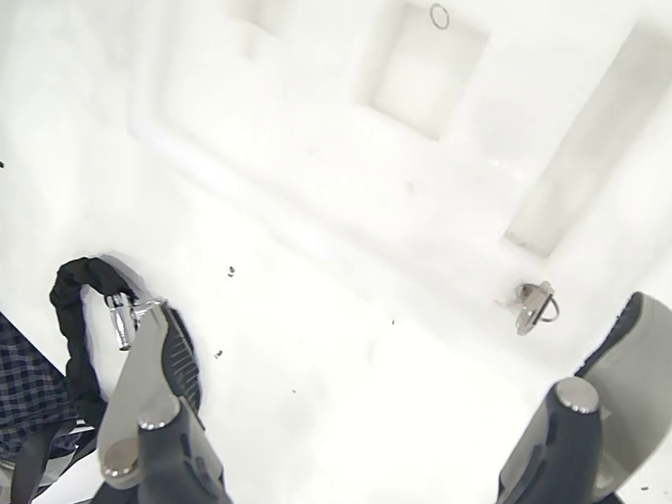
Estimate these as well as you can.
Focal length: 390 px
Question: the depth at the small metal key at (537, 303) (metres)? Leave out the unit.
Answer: 0.173

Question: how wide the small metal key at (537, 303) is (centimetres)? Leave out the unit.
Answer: 1.7

